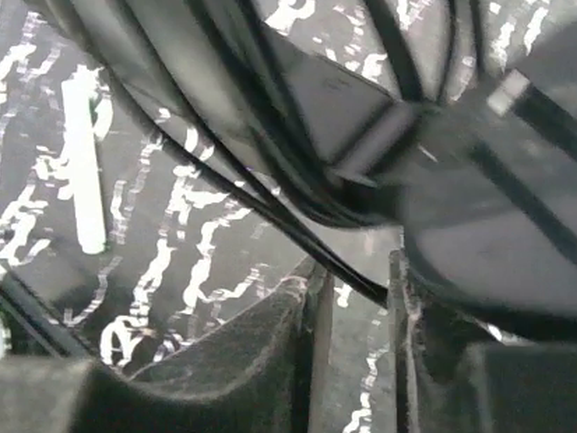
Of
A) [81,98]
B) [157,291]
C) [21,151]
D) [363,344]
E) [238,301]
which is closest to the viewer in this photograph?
[363,344]

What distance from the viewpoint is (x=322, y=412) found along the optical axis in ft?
1.08

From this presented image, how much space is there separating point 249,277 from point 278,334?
0.27 meters

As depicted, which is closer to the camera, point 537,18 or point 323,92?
point 323,92

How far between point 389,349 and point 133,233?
0.644 feet

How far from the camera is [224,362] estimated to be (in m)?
0.08

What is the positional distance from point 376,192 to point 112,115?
1.173 ft

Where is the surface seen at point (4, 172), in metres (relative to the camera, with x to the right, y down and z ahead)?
(-0.214, -0.035, 0.505)

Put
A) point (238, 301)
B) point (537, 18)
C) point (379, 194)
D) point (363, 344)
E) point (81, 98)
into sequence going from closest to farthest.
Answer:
point (379, 194), point (537, 18), point (363, 344), point (238, 301), point (81, 98)

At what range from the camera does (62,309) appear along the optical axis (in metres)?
0.46

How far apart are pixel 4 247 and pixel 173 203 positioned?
17.2 cm

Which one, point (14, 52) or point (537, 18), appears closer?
point (537, 18)

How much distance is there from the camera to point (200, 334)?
381mm

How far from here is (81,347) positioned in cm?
44.3

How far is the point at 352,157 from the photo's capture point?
0.12 metres

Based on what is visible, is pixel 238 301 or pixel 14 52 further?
pixel 14 52

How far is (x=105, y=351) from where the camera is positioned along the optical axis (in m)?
0.43

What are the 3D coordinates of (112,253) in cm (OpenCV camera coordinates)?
(-11.4, 2.4, 42.9)

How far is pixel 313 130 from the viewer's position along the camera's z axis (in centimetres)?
12.7

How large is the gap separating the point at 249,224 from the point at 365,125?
0.808ft

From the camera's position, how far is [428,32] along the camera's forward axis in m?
0.31

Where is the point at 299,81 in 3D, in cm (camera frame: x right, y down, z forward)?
(0.3, -3.0, 13.5)

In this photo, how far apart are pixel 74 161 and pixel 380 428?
28.3cm
